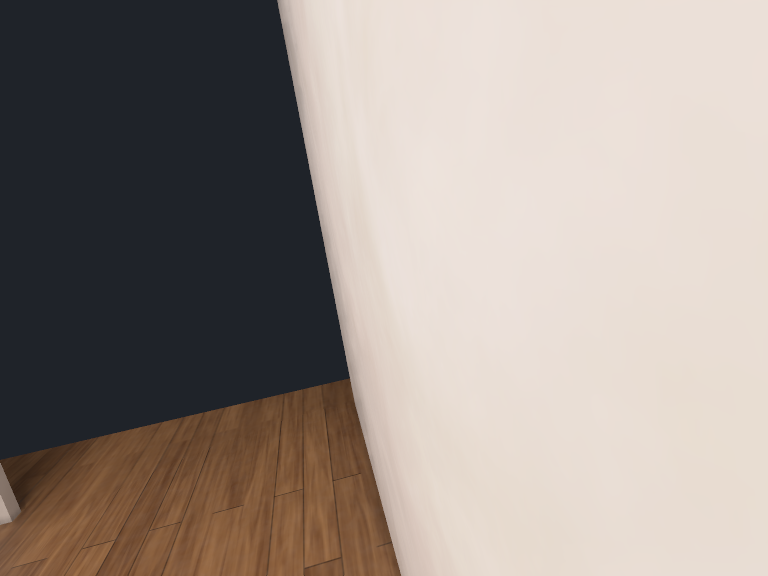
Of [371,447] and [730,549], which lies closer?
[730,549]

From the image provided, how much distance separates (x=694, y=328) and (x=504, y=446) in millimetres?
159

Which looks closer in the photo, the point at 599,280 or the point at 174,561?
the point at 599,280

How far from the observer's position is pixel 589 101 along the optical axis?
11.8cm

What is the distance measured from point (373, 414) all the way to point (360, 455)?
1.06 meters

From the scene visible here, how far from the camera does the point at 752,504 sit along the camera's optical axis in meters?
0.09

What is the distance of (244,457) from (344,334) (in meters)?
0.92

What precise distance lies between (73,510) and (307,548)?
1355 millimetres

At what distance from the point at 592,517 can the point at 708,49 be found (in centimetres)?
15.8

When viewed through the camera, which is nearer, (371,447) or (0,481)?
(371,447)

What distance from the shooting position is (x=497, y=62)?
16.2 centimetres

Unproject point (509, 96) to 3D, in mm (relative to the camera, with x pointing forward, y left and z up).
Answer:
(158, -48, 74)

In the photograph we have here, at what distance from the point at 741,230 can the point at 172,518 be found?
7.768 ft

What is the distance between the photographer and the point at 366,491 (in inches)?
73.81

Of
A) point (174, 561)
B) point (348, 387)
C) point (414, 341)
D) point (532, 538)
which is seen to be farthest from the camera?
point (348, 387)

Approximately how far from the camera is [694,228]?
0.09 m

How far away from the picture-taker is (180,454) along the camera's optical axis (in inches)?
95.41

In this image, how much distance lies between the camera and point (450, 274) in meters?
0.27

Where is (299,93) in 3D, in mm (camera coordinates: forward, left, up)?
(1779, 367, 845)

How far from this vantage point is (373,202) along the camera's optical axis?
1.644ft

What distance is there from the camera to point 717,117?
8.4 cm

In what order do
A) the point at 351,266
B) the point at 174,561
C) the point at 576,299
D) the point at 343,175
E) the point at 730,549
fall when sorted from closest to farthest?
the point at 730,549 → the point at 576,299 → the point at 343,175 → the point at 351,266 → the point at 174,561

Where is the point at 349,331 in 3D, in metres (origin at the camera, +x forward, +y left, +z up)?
(1.609, 0.136, -0.171)
